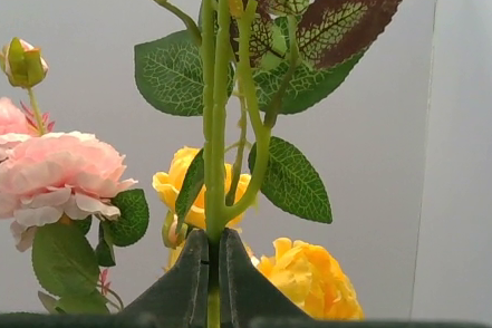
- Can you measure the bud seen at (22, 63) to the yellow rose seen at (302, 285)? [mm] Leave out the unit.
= 219
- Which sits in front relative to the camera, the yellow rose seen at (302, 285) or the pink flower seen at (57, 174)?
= yellow rose
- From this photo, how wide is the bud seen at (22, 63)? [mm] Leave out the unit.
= 26
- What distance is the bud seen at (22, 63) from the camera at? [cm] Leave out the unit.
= 27.2
